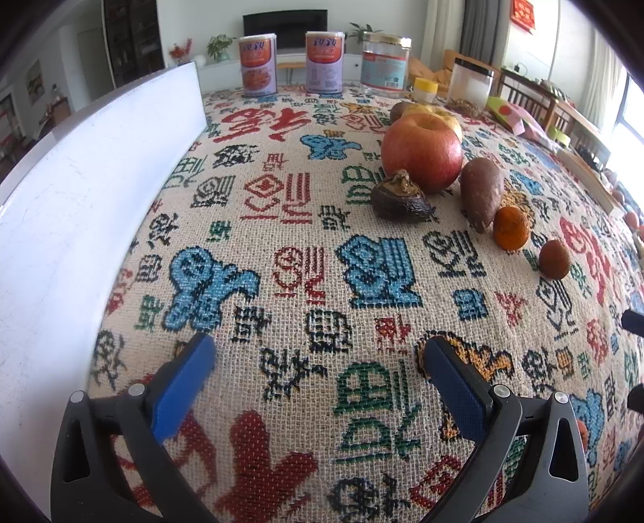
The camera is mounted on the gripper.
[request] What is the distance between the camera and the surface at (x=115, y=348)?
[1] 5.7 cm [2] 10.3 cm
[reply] 2
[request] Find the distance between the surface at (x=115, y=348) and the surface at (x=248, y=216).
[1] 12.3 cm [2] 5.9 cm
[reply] 1
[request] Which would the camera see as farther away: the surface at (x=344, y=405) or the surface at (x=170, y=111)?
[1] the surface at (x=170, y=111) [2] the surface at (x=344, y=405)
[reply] 1
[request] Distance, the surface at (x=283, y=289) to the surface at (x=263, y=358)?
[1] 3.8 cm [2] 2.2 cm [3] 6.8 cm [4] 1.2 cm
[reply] 1
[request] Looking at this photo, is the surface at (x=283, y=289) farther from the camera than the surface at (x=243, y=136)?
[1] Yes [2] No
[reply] 2
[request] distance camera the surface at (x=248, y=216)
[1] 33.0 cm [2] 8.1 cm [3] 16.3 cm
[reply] 3
